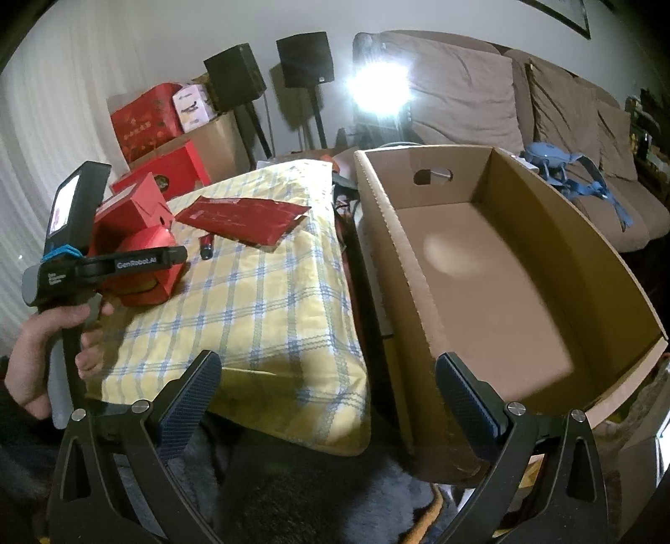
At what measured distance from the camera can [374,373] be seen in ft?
0.822

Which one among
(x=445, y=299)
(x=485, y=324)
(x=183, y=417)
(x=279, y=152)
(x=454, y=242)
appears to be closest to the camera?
(x=183, y=417)

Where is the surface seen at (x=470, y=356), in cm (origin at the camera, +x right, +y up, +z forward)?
(14.1, -7.8, 21.8)

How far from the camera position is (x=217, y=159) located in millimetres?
735

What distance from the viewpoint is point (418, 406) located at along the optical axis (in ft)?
0.518

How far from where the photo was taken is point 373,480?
0.402 ft

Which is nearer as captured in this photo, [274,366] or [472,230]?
[274,366]

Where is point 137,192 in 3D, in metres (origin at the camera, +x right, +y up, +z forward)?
(-0.253, 0.113, 0.259)

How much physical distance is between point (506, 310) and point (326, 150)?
75.8 cm

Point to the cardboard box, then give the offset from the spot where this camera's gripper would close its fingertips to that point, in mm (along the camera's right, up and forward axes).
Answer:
(482, 268), offset (196, 48, 159)

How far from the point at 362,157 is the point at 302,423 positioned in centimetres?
31.8

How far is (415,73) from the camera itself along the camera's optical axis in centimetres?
62.3

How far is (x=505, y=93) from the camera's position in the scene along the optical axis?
2.005ft

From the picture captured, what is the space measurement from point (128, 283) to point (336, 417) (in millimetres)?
235

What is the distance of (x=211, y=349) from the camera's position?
0.185m

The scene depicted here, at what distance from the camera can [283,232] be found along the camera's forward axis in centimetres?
25.3

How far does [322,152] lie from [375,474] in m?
0.865

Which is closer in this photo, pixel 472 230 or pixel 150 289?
pixel 150 289
